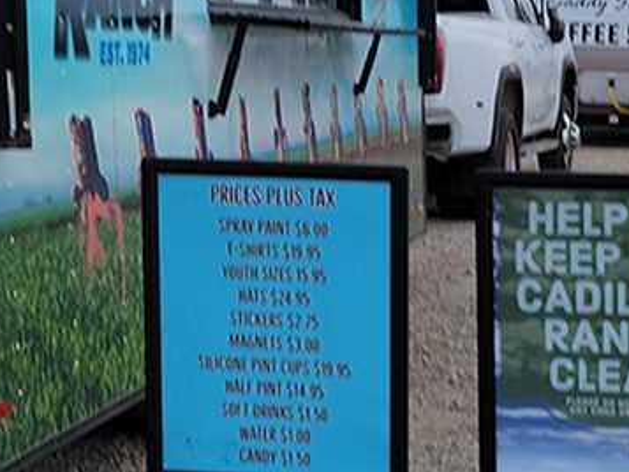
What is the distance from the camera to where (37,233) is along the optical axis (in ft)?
15.0

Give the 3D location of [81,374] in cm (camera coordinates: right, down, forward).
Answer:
(-67, 40, 488)

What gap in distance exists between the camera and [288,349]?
4616mm

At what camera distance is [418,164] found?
352 inches

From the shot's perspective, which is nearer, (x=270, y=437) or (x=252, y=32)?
(x=270, y=437)

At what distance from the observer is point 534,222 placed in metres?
4.44

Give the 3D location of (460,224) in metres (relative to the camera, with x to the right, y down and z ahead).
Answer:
(1.17, -0.09, 13.47)

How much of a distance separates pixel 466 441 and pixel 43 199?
2.53 meters

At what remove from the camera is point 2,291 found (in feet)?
14.5

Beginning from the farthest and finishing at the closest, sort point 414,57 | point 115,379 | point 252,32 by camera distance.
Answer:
point 414,57, point 252,32, point 115,379

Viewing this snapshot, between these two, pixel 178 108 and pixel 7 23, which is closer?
pixel 7 23

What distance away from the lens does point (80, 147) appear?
15.7 feet

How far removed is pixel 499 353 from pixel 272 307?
25.2 inches

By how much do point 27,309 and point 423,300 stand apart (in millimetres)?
5561

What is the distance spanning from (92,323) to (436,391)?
9.39ft

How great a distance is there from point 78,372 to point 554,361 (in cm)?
138

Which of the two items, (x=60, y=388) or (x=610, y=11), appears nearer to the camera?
(x=60, y=388)

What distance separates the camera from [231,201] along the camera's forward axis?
15.3ft

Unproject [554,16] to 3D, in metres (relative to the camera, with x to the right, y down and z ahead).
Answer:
(2.06, -1.89, 14.42)

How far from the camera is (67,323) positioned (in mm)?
4762

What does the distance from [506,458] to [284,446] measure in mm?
610

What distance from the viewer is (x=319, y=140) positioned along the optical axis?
23.1ft

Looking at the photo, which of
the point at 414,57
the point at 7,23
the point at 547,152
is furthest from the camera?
the point at 547,152
